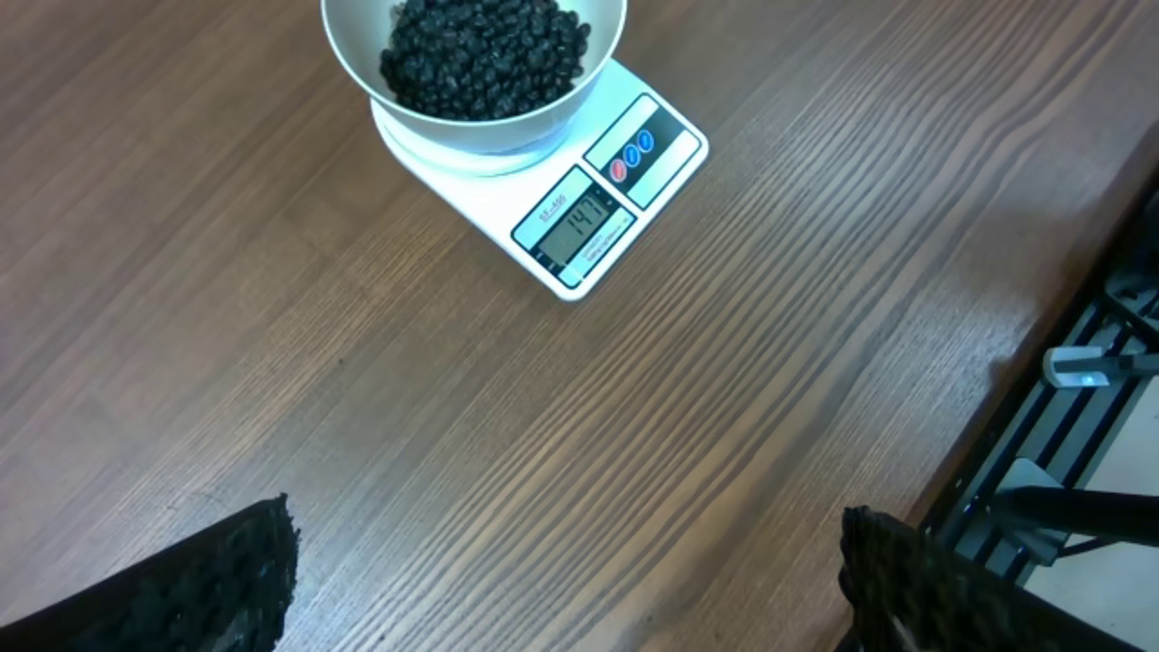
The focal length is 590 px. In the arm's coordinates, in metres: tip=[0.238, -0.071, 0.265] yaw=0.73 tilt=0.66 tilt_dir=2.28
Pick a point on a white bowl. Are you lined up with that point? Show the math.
White bowl: pixel (536, 124)
Where the gripper would land if lowered vertically: (571, 470)
Offset right in the image: about -0.023 m
Offset up in the image: about 0.187 m
Image right, in the arm's axes = (cos(yaw), sin(yaw)) = (cos(0.73), sin(0.73)) = (0.745, 0.667)
Image up, in the arm's axes = (-sin(yaw), cos(yaw)) = (-0.667, 0.745)
Move = offset right * image right + offset up * image up = -0.023 * (0.745, 0.667) + 0.187 * (-0.667, 0.745) = (-0.142, 0.124) m
New position = tip + move = (0.238, -0.071) + (-0.142, 0.124) = (0.096, 0.053) m
Length of the move = sqrt((-0.142)^2 + 0.124^2) = 0.189 m
Lined up (within 0.02 m)? 0.189 >= 0.02, so no
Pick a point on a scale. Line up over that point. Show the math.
Scale: pixel (562, 198)
Where the gripper would land if lowered vertically: (571, 470)
Offset right in the image: about -0.010 m
Offset up in the image: about 0.174 m
Image right, in the arm's axes = (cos(yaw), sin(yaw)) = (cos(0.73), sin(0.73)) = (0.745, 0.667)
Image up, in the arm's axes = (-sin(yaw), cos(yaw)) = (-0.667, 0.745)
Move = offset right * image right + offset up * image up = -0.010 * (0.745, 0.667) + 0.174 * (-0.667, 0.745) = (-0.124, 0.123) m
New position = tip + move = (0.238, -0.071) + (-0.124, 0.123) = (0.114, 0.052) m
Length of the move = sqrt((-0.124)^2 + 0.123^2) = 0.175 m
Already lined up (within 0.02 m)? 0.175 >= 0.02, so no
